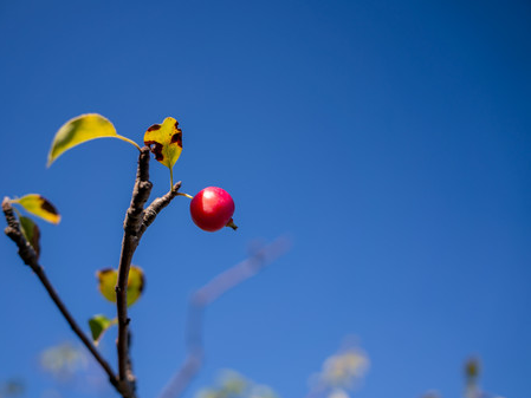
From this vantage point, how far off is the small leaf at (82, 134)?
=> 0.20 m.
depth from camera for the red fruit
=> 0.23 m.
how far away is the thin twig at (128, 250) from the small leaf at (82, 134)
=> 0.05 m.
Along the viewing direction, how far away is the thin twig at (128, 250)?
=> 0.19 m.
